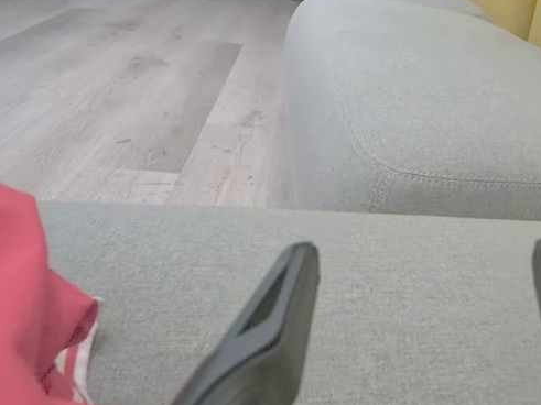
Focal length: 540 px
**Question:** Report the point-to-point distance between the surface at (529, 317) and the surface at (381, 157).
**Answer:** 32.1 cm

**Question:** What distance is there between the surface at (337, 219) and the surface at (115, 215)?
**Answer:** 13.2 cm

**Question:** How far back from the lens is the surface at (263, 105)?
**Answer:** 164.2 cm

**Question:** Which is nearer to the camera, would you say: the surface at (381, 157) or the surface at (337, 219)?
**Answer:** the surface at (337, 219)

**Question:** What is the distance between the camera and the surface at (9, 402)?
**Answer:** 13.6 cm

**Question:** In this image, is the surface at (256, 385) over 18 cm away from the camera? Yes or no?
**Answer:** no

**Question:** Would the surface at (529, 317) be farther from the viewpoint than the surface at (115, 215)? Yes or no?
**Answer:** no

